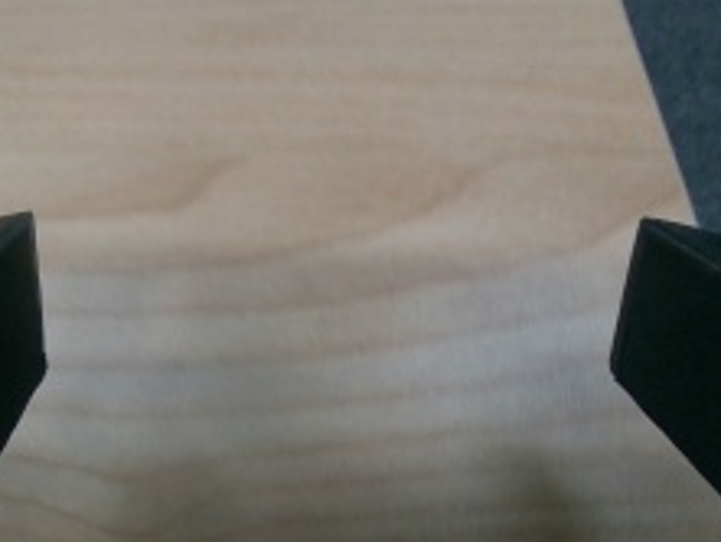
1. Tell me how far into the scene the surface at (673, 217) sits, measured from the camera. I need it in centimeters.
Around 15.0 centimeters
2. Tell me the distance between the camera and the surface at (138, 223). I need it in centimeters.
Around 14.0 centimeters
3. Distance from camera to the surface at (386, 158): does it exceed 23 centimeters?
No
4. Does the surface at (582, 491) lie beyond 20 centimeters of the camera?
No
5. Based on this photo, what's the distance between the surface at (543, 324) and the surface at (703, 435) in centimeters?
Around 4.9 centimeters
6. The surface at (161, 220) is how far from the camera in centimeters?
Around 14.1 centimeters
7. Relative to the camera, is the surface at (543, 324) nearer than the surface at (703, 435)?
No
8. If you measured straight from the surface at (161, 220) to the surface at (138, 223) with a ruler, what would you get in centimeters?
Around 0.5 centimeters
